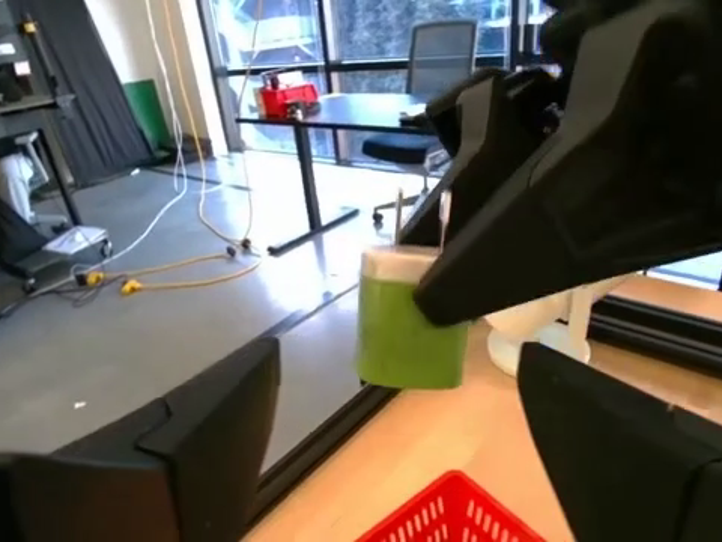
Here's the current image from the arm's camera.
Q: find the forward offset of the red basket at <453, 512> from the fingertips along the gripper's axis
Answer in m.
A: 0.16 m
Q: sideways + vertical offset from gripper axis to the red basket at <453, 512>
Answer in m.
A: 0.06 m to the right, 0.21 m down
